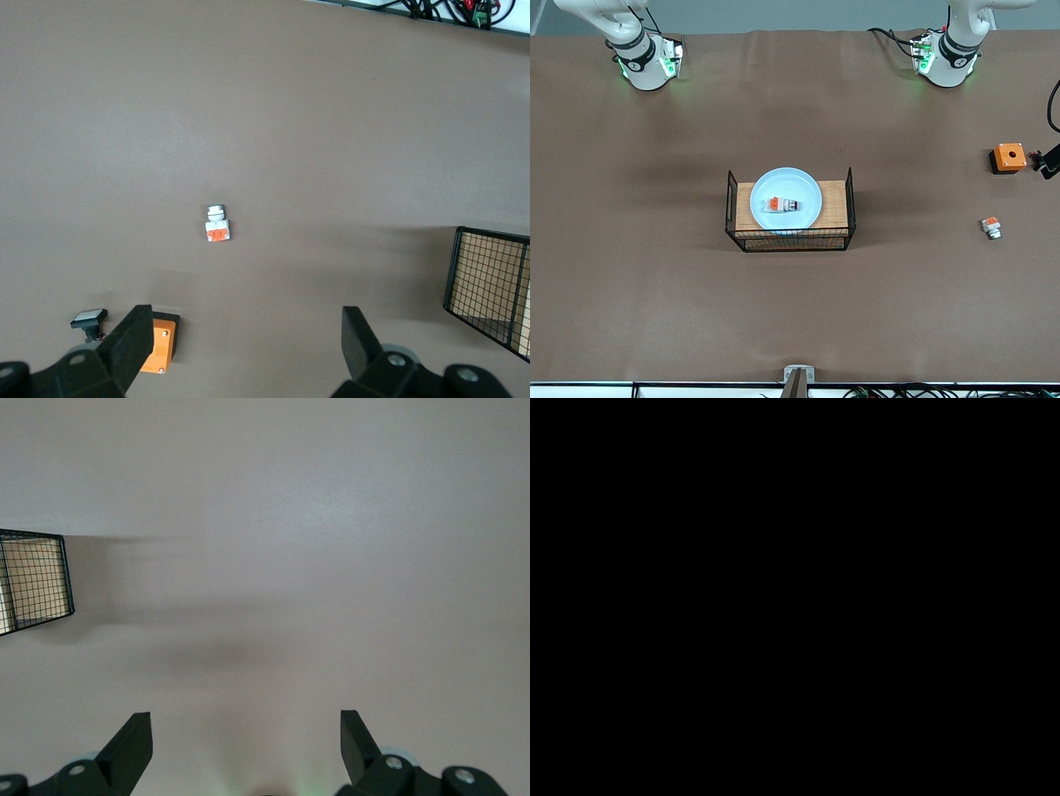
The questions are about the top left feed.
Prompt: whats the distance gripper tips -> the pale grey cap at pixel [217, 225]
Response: I estimate 39.9 cm.

